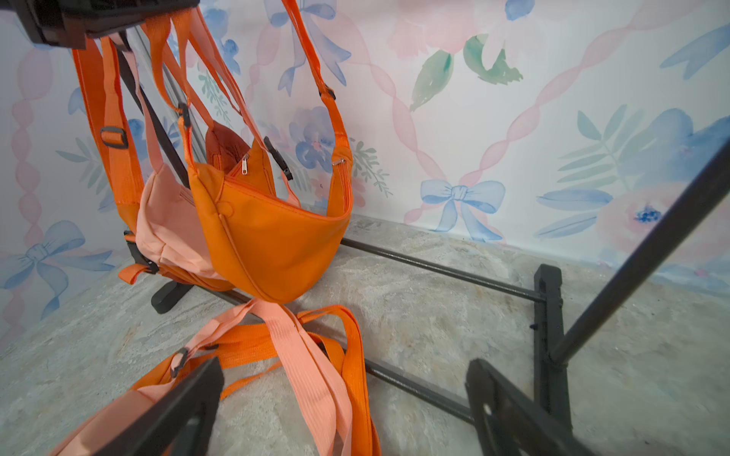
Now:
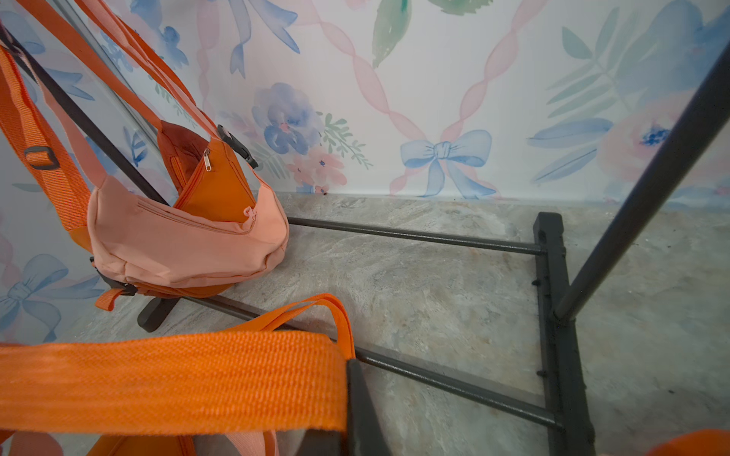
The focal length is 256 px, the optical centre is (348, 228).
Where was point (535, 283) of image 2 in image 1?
[533, 327]
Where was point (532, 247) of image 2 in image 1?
[532, 294]
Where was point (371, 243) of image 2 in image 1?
[383, 265]
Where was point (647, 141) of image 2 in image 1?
[640, 218]
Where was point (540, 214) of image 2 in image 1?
[541, 266]
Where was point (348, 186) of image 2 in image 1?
[366, 209]
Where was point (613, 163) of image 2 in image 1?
[609, 231]
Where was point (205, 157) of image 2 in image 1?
[244, 161]
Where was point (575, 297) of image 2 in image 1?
[569, 344]
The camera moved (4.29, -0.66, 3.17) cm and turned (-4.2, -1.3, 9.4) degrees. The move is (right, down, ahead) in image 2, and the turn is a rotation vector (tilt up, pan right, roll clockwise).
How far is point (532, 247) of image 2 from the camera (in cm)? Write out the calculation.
In image 1: (532, 294)
Lens distortion: small
Without the rotation = (532, 294) rotated by (4.2, 1.3, -9.4) degrees = (546, 244)
Disparity in x = 546 - 532 = 14 px
Pixels from centre = 546 - 348 = 198 px
Depth = (focal length * move right - pixels from centre * move ahead) / disparity = (256 * 4.29 - 198 * 3.17) / 14 = (1098.24 - 627.66) / 14 = 470.58 / 14 = 33.6 cm
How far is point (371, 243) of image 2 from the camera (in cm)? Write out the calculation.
In image 1: (383, 265)
Lens distortion: small
Without the rotation = (383, 265) rotated by (4.2, 1.3, -9.4) degrees = (393, 240)
Disparity in x = 393 - 371 = 22 px
Pixels from centre = 393 - 348 = 45 px
Depth = (focal length * move right - pixels from centre * move ahead) / disparity = (256 * 4.29 - 45 * 3.17) / 22 = (1098.24 - 142.65) / 22 = 955.59 / 22 = 43.4 cm
